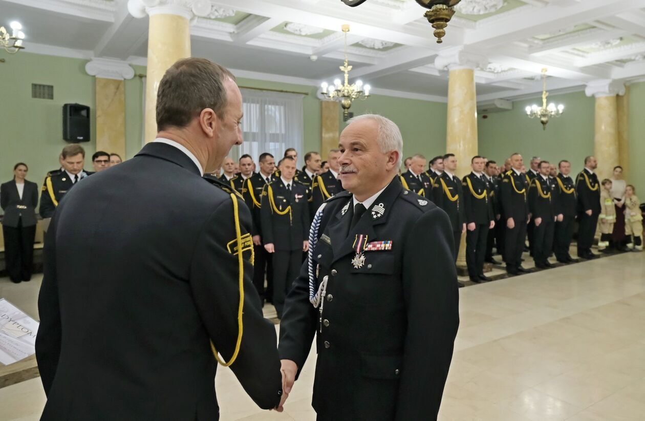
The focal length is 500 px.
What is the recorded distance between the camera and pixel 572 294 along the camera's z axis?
19.3 feet

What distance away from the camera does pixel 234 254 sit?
1079 millimetres

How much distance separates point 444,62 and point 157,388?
7738mm

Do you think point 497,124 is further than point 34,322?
Yes

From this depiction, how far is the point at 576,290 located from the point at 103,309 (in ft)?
20.5

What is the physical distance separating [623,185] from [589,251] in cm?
185

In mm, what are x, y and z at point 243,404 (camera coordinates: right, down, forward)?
(-484, 1197, 3062)

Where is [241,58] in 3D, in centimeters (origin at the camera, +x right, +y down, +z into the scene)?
(-150, -284, 927)

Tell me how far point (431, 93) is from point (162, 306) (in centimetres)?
1340

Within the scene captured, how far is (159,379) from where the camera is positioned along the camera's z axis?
1033mm

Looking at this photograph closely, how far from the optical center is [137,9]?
17.2ft

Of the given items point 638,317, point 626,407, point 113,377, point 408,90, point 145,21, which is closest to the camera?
point 113,377

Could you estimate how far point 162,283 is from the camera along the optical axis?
1.02 m

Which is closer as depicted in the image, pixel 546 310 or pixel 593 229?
pixel 546 310

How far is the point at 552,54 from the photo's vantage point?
9.34 metres

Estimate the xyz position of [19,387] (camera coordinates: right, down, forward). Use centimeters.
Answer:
(-203, 119, 333)

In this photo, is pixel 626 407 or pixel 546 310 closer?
pixel 626 407

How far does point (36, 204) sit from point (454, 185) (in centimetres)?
584

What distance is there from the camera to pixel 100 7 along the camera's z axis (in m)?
6.79

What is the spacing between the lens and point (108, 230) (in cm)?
101

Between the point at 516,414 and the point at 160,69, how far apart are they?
437 centimetres

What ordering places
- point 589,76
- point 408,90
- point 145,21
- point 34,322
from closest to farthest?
point 34,322
point 145,21
point 589,76
point 408,90

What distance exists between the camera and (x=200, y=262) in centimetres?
102
